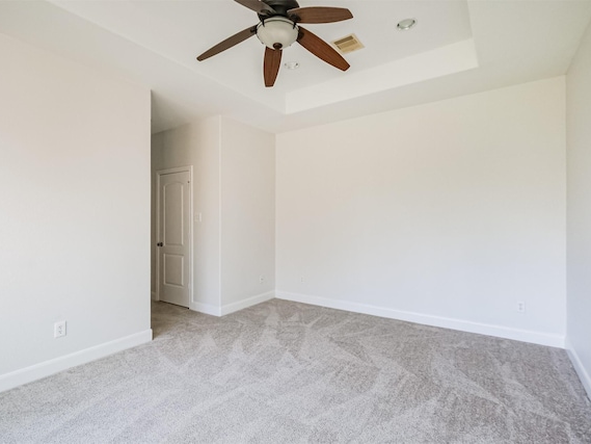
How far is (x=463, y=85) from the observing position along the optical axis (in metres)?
3.40

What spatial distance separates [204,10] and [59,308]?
2.73 m

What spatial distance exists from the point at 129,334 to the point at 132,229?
41.6 inches

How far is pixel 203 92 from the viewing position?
3.44 meters

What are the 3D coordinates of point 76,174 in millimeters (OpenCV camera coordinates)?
(-1929, -420, 2722)

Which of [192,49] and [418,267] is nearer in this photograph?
[192,49]

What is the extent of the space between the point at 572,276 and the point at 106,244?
14.1ft

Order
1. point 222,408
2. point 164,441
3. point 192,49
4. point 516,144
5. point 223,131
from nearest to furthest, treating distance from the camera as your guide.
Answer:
1. point 164,441
2. point 222,408
3. point 192,49
4. point 516,144
5. point 223,131

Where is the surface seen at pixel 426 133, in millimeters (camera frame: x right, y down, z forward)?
(1597, -1081, 3944)

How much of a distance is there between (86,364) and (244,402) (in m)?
1.58

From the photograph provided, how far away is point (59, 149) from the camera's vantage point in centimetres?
262

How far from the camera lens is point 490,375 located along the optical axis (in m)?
2.68

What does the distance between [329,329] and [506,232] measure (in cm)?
221

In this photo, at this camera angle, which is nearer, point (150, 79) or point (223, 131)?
point (150, 79)

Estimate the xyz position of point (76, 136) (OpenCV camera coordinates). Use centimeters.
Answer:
(-193, -75, 272)

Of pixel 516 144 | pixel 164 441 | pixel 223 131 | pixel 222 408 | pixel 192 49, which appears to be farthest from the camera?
pixel 223 131

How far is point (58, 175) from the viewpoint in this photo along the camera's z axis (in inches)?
103

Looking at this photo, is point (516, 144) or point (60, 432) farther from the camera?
point (516, 144)

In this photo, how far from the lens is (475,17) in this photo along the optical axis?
7.52 ft

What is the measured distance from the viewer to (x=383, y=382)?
255cm

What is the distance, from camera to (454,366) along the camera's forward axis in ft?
9.32

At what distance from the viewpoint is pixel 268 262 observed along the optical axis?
16.8 ft

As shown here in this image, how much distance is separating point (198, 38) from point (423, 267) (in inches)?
137
